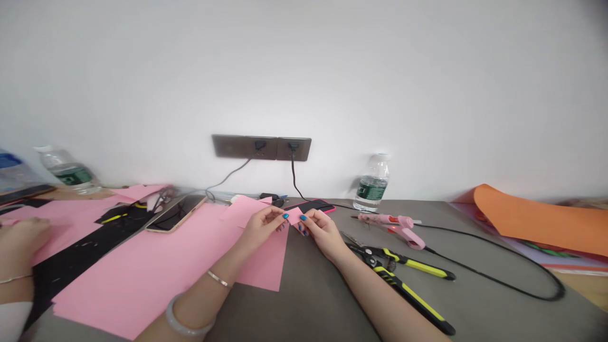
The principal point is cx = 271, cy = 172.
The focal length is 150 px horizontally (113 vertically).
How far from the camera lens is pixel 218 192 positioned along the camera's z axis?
0.51 metres

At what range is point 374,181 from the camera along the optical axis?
0.40m

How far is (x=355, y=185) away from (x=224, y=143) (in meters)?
0.41

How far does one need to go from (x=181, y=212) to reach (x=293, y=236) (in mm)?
384

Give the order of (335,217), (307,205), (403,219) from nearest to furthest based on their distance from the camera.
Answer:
1. (403,219)
2. (335,217)
3. (307,205)

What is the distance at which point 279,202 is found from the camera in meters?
0.46

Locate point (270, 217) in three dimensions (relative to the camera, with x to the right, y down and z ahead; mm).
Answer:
(-3, 137, 337)

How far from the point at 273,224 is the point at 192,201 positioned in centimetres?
39.1

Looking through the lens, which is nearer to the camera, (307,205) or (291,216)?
(291,216)

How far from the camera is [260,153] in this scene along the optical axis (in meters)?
0.40

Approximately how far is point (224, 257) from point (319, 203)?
0.30 meters

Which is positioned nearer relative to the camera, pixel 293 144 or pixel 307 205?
pixel 293 144

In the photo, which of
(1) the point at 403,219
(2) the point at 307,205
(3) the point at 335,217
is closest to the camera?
(1) the point at 403,219

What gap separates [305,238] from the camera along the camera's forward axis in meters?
0.34

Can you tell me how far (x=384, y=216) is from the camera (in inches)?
12.96

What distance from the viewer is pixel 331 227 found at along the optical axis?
11.70 inches

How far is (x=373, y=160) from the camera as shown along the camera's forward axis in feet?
1.27

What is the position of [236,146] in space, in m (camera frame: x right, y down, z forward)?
(-0.093, -0.089, 0.387)

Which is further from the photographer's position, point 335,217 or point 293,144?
point 335,217

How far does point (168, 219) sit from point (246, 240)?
12.48 inches

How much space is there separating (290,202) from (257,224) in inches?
7.81

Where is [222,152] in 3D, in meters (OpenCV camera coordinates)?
(-0.134, -0.070, 0.398)

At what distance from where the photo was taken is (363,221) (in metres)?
0.36
